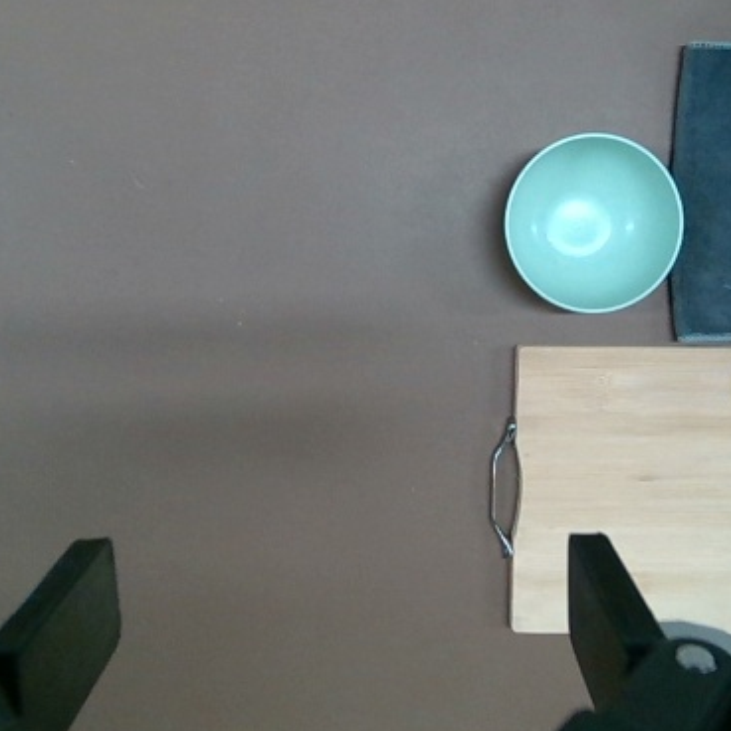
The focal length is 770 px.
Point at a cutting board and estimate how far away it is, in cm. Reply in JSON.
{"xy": [638, 444], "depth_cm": 61.5}
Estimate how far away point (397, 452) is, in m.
0.63
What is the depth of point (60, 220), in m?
0.62
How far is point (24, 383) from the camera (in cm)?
62.4
